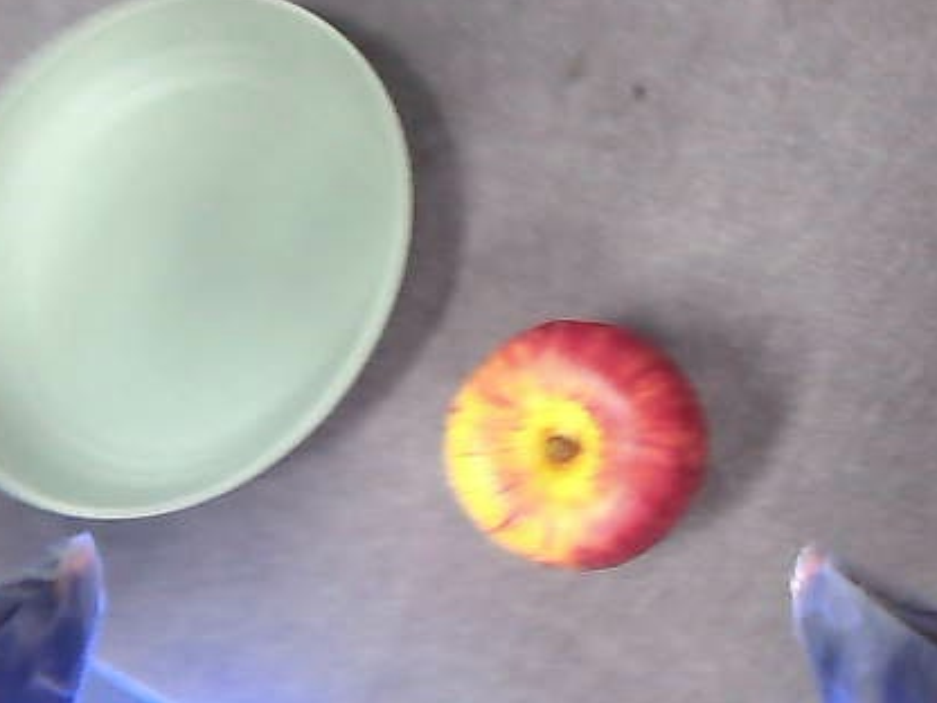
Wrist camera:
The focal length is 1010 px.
Seen in this image, does the green plate at (x=163, y=253) lie right or left of the gripper?
left
Measured from the camera, is the apple at (x=575, y=445) farther or closer than the green plate at (x=163, y=253)?
closer
Left or right: which way does the green plate at (x=163, y=253) travel to reach the apple at (x=575, y=445) in this shot?
right
To get the green plate at (x=163, y=253) to the apple at (x=575, y=445), which way does it have to go in the frame: down or up?
down
